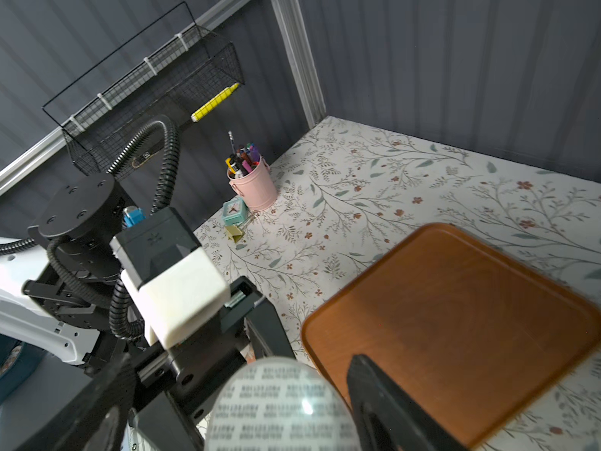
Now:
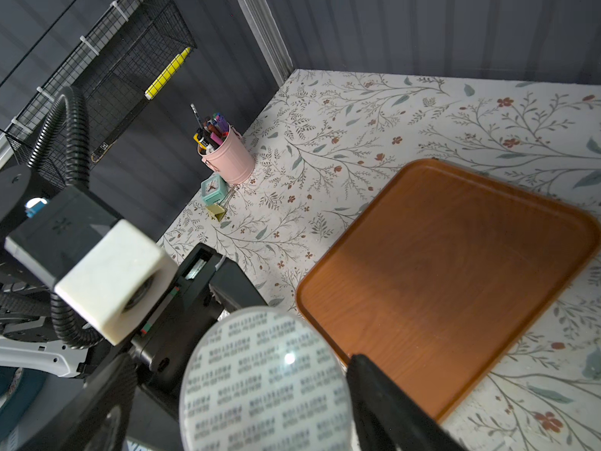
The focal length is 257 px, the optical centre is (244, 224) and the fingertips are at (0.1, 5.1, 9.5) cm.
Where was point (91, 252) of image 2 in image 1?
[173, 267]
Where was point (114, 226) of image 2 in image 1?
[193, 250]
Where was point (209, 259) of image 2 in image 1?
[249, 293]
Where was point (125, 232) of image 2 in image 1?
[201, 258]
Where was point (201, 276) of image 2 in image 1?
[238, 308]
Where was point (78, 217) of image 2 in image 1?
[167, 235]
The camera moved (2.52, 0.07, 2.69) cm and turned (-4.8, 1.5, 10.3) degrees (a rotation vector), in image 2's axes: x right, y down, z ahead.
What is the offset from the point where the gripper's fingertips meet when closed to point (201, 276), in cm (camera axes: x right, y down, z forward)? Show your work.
Match in image 1: (238, 308)
Lens distortion: small
Corrected for the turn = (238, 308) rotated by (4.8, -1.5, -10.3) degrees = (244, 285)
Shift in x = 244 - 201 = 43 px
Pixels from centre = 244 - 244 = 0 px
Depth = (focal length · move right - pixels from centre · move ahead) / shift = (257 · 2.52 - 0 · 2.69) / 43 = (647.64 - 0) / 43 = 647.64 / 43 = 15.1 cm
Right of the camera ≈ -2.6 cm
Down from the camera ≈ 2.9 cm
From the fingertips = (right, down, depth) - fingertips = (-2.6, 2.9, 15.1) - (0.1, 5.1, 9.5) = (-2.7, -2.2, 5.6) cm
Between the fingers? no
